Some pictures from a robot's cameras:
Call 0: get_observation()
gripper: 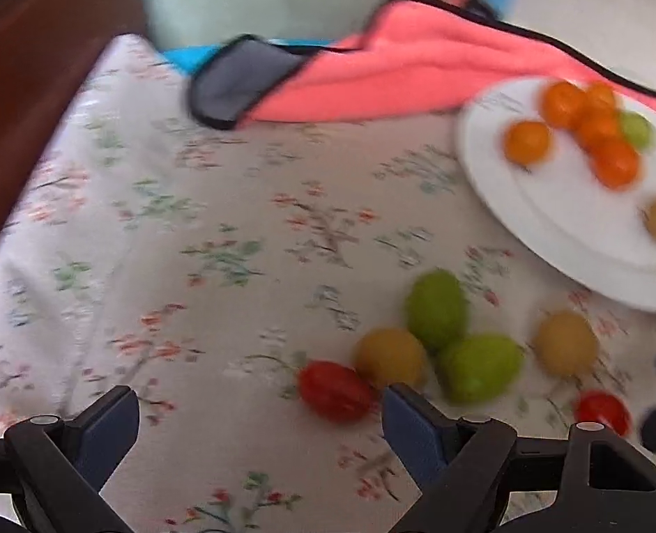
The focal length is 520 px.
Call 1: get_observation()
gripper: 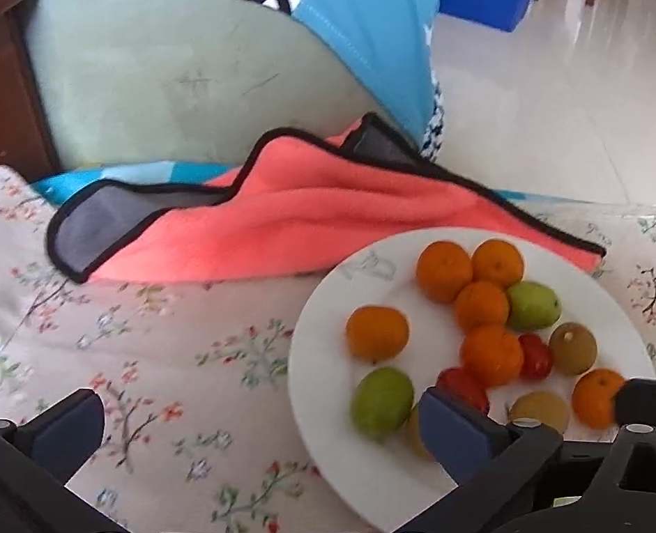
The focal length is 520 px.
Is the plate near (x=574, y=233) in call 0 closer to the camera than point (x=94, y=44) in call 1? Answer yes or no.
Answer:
yes
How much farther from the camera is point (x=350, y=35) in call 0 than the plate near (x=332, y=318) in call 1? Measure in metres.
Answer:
0.142 metres
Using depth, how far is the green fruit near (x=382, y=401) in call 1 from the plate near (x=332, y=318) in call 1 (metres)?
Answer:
0.065 metres
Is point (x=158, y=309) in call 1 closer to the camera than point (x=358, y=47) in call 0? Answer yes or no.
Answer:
yes
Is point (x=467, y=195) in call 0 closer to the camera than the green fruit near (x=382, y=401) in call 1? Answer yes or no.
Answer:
no
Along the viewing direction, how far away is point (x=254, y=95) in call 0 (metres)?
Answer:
0.326 metres
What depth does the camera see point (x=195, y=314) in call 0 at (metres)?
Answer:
0.231 metres
